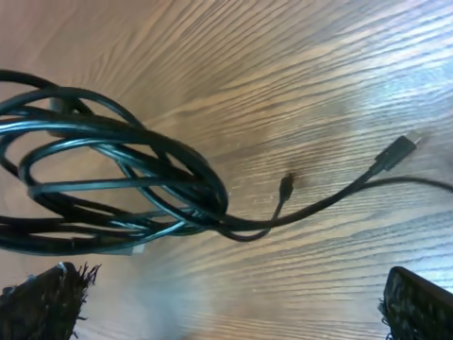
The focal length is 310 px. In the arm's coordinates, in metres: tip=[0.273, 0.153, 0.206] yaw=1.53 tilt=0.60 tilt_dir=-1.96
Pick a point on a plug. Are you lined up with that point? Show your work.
Plug: pixel (399, 149)
Going straight down, the gripper lands at: (370, 161)
Gap right in the picture ≈ 0.022 m
Gap up in the picture ≈ 0.013 m
Picture right, in the arm's axes = (cos(yaw), sin(yaw)) = (cos(1.53), sin(1.53)) = (0.041, 0.999)
Picture up, in the arm's axes = (-sin(yaw), cos(yaw)) = (-0.999, 0.041)
Move = gap right * picture right + gap up * picture up = 0.022 * (0.041, 0.999) + 0.013 * (-0.999, 0.041) = (-0.012, 0.023) m
Target = tip + move = (0.273, 0.153) + (-0.012, 0.023) = (0.261, 0.176) m
Length of the move = sqrt((-0.012)^2 + 0.023^2) = 0.026 m
Lined up (within 0.02 m)? 0.026 >= 0.02, so no
